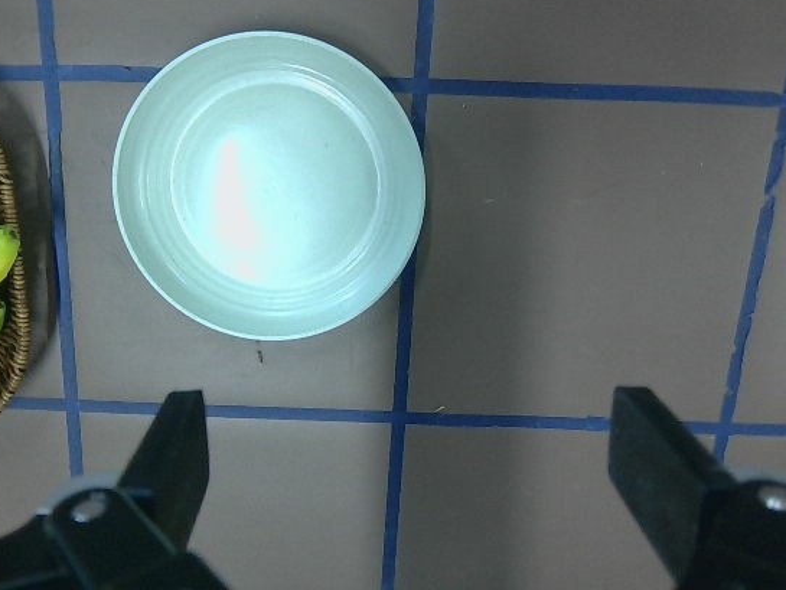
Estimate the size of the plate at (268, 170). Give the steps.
Real size ≈ 19.7 cm
Edge pixels: (113, 185), (423, 185)
Size in the image = 423 − 113 = 310 px
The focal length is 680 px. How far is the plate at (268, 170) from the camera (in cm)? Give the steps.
Depth = focal length × real size ÷ size in the image = 680 × 19.7 ÷ 310 = 43.2 cm
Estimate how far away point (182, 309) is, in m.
0.45
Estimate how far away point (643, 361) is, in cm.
48.4
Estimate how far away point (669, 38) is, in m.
0.43
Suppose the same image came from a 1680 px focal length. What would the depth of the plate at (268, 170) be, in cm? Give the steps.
Depth = focal length × real size ÷ size in the image = 1680 × 19.7 ÷ 310 = 106.8 cm
